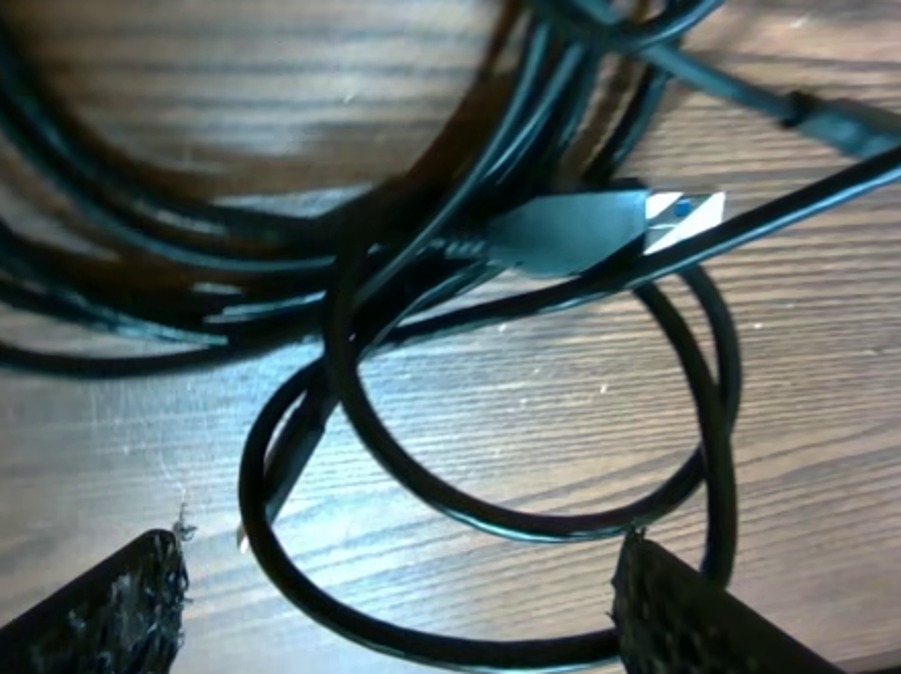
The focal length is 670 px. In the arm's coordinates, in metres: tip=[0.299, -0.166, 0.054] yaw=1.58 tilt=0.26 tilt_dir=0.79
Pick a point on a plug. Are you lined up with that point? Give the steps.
Plug: pixel (865, 129)
Going straight down, the gripper lands at: (359, 364)
Offset right in the image ≈ 0.109 m
Offset up in the image ≈ 0.037 m
Image right, in the arm's axes = (cos(yaw), sin(yaw)) = (cos(1.58), sin(1.58)) = (-0.009, 1.000)
Image up, in the arm's axes = (-sin(yaw), cos(yaw)) = (-1.000, -0.009)
Move = offset right * image right + offset up * image up = 0.109 * (-0.009, 1.000) + 0.037 * (-1.000, -0.009) = (-0.038, 0.109) m
Target = tip + move = (0.299, -0.166) + (-0.038, 0.109) = (0.261, -0.057) m
Length of the move = sqrt((-0.038)^2 + 0.109^2) = 0.115 m
Lined up (within 0.02 m)? 0.115 >= 0.02, so no
